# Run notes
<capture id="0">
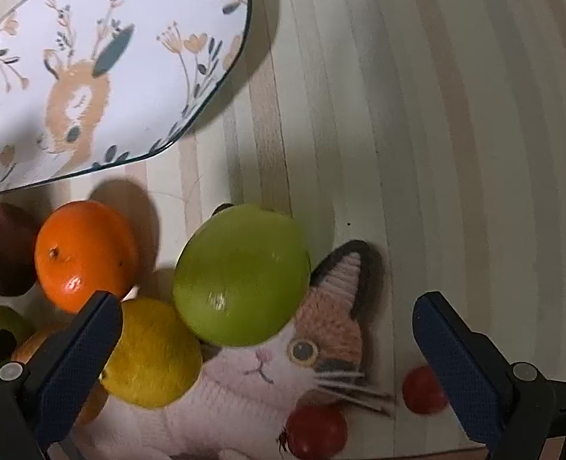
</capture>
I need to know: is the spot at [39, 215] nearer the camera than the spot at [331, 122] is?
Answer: No.
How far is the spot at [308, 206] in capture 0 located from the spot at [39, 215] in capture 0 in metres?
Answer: About 0.194 metres.
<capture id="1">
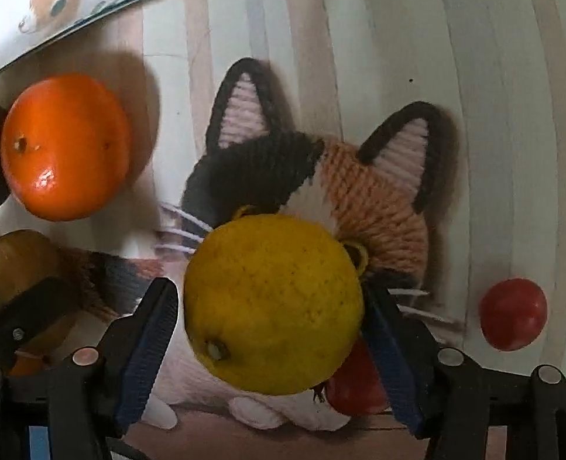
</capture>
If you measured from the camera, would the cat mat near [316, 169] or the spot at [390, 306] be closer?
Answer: The spot at [390, 306].
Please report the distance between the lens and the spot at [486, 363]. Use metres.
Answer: About 0.126 metres.
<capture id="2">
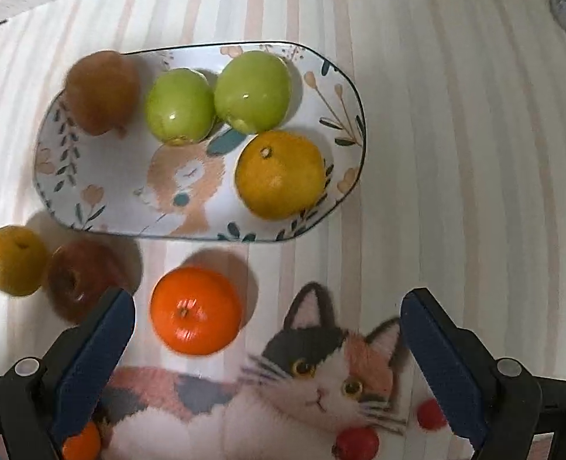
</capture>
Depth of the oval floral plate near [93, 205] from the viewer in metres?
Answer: About 0.268 metres.
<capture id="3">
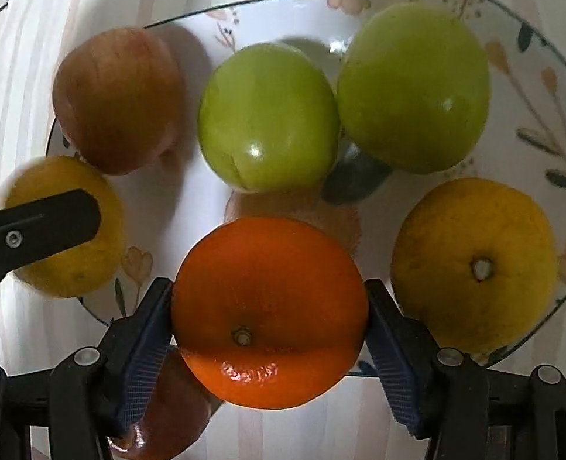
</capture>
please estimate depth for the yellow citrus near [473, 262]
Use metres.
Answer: About 0.085 metres.
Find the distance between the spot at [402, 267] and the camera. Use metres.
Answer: About 0.110 metres.
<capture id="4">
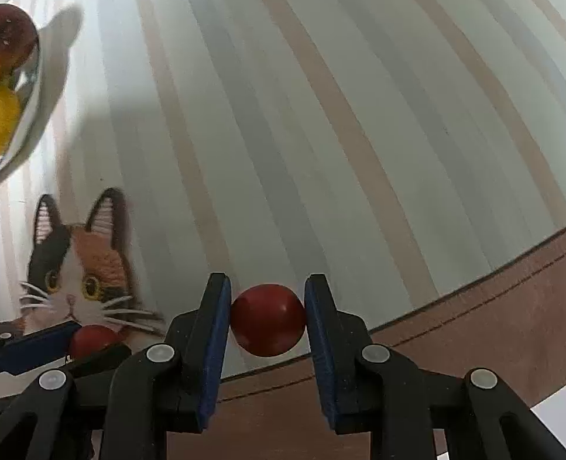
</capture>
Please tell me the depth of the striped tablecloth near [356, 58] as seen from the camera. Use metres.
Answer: About 0.178 metres.
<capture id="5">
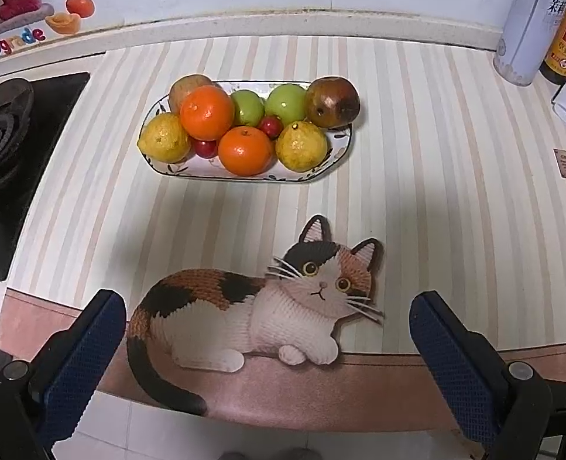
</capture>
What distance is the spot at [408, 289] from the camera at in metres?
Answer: About 0.373 metres.
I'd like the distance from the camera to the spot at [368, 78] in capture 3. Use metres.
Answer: About 0.102 metres.
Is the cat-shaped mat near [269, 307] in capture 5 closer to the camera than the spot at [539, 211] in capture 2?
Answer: No.
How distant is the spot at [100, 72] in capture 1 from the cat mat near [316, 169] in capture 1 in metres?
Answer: About 0.113 metres.
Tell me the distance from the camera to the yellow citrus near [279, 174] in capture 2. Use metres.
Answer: About 0.207 metres.
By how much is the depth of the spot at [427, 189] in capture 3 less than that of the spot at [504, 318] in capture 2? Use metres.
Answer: 0.101 metres.
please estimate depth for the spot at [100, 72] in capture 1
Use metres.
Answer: About 0.145 metres.
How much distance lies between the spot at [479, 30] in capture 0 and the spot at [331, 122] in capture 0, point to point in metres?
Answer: About 0.096 metres.
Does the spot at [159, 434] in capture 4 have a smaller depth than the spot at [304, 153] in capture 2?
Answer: Yes.
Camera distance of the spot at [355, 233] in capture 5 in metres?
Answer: About 0.402 metres.
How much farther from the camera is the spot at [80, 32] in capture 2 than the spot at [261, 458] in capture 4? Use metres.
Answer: 0.147 metres.
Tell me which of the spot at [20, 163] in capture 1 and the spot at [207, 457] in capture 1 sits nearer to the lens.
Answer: The spot at [20, 163] in capture 1.
